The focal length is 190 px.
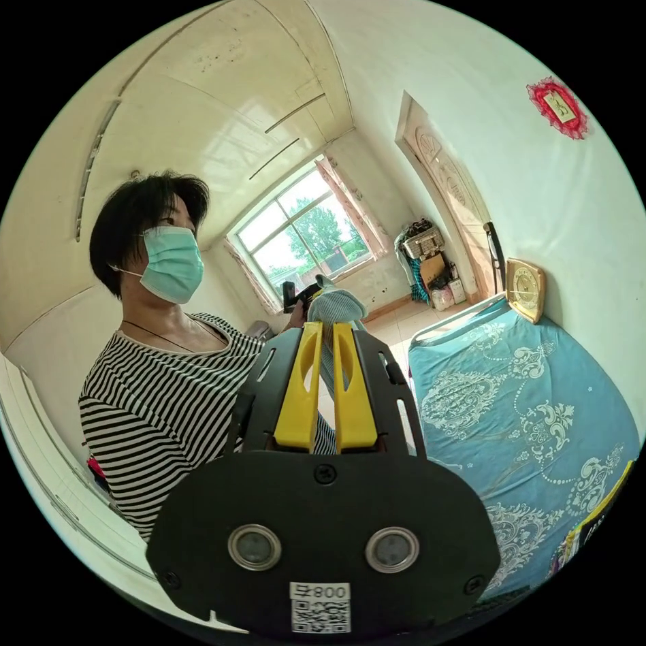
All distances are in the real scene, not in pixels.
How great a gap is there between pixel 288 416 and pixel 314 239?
168.07 inches

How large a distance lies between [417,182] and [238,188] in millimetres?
3069

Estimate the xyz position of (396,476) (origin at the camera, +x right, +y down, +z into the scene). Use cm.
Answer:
(2.1, 4.4, 4.2)

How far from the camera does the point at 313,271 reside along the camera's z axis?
13.501 feet

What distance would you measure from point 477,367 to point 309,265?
3.83 m

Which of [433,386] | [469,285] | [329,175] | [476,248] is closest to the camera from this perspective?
[433,386]

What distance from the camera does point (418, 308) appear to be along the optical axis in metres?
3.19

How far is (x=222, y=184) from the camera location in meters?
2.51

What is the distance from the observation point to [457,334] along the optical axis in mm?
1218

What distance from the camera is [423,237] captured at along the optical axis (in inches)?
91.22

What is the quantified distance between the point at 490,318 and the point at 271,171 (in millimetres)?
4133

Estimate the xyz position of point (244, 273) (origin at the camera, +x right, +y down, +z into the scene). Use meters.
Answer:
(-1.915, -1.195, 4.343)

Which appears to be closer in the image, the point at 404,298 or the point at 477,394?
the point at 477,394

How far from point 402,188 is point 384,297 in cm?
209.1

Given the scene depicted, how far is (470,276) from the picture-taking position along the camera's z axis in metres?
2.10

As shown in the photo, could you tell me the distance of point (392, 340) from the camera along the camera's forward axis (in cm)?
280.1

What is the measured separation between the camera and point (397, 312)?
11.514 feet

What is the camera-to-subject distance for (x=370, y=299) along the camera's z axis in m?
3.81

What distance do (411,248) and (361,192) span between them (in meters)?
1.61

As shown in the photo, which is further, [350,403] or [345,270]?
[345,270]

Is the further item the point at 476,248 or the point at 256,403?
the point at 476,248

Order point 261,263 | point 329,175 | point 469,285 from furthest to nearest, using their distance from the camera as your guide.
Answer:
point 261,263 → point 329,175 → point 469,285

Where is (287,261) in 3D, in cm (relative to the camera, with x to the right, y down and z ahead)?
(-82.1, -142.2, 427.5)
